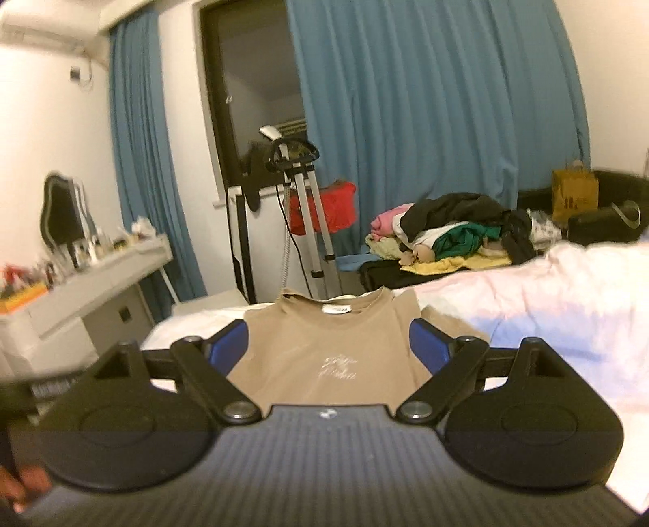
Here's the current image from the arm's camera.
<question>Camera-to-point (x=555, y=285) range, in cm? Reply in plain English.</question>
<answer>The camera is 45 centimeters from point (x=555, y=285).</answer>
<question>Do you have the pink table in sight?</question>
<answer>No</answer>
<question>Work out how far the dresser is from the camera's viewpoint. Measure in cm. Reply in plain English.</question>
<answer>I'd say 105 centimeters.</answer>
